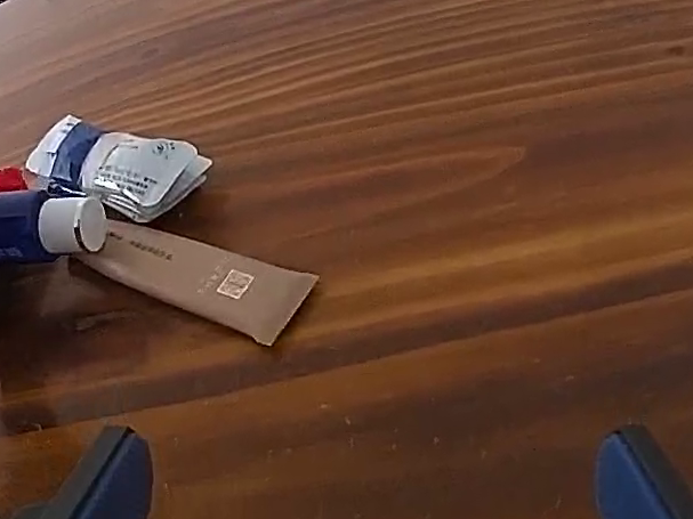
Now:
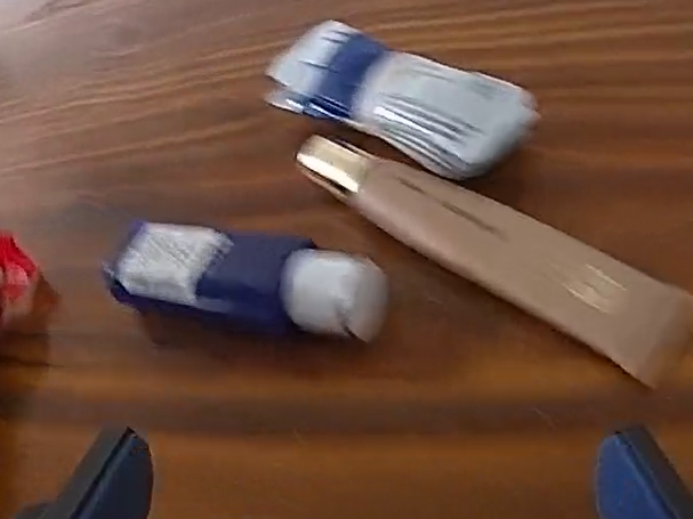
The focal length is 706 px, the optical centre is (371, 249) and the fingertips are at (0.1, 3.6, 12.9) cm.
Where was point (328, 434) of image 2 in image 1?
[57, 422]
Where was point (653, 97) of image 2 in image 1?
[319, 131]
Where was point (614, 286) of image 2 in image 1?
[250, 280]
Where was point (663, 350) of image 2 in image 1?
[283, 320]
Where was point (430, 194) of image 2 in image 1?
[124, 237]
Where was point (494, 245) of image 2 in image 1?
[164, 266]
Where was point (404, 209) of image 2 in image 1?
[108, 252]
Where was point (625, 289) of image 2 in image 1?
[257, 280]
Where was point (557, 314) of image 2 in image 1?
[206, 307]
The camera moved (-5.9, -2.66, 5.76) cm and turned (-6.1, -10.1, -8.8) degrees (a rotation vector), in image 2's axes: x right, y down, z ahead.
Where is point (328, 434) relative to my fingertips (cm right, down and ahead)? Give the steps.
Same point in image 1: (57, 422)
Lens distortion: too large to triangulate
Depth by eye ≈ 17.3 cm
Right of the camera = (x − centre x) × depth ÷ focal length = (328 − 371) × 17.3 ÷ 706 = -1.1 cm
Down from the camera = (y − centre y) × depth ÷ focal length = (434 − 249) × 17.3 ÷ 706 = 4.5 cm
From the fingertips = (right, down, depth) − fingertips = (-1.1, 4.5, 17.3) − (0.1, 3.6, 12.9) = (-1.2, 0.9, 4.4) cm
Between the fingers? no
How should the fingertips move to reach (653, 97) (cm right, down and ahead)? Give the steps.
Same point in image 1: (319, 131)
Lens distortion: too large to triangulate
Depth by eye ≈ 22.8 cm
Right of the camera ≈ 9.8 cm
Down from the camera ≈ -5.3 cm
From the fingertips = (right, down, depth) − fingertips = (9.8, -5.3, 22.8) − (0.1, 3.6, 12.9) = (9.7, -8.9, 9.9) cm
Between the fingers? no
